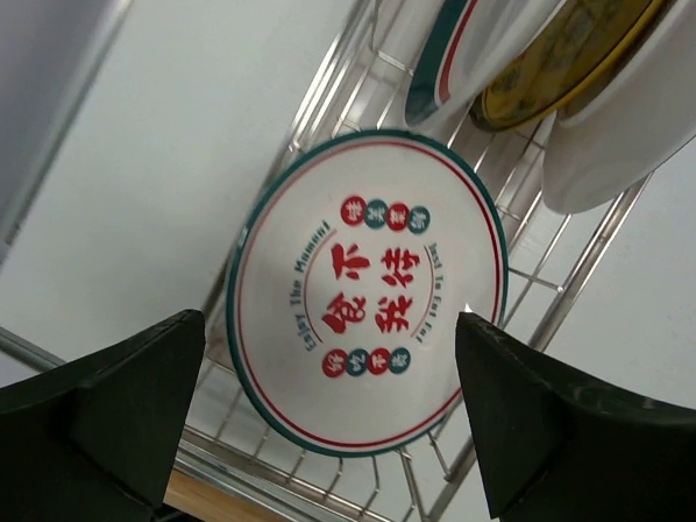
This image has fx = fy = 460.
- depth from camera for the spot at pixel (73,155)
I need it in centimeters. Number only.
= 36.8
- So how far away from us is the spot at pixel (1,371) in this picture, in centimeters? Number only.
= 38.0
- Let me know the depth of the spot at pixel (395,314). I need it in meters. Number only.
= 0.300
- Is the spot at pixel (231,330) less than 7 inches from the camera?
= nope
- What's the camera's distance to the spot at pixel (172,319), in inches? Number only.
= 5.2
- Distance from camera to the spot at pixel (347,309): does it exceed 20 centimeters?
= yep
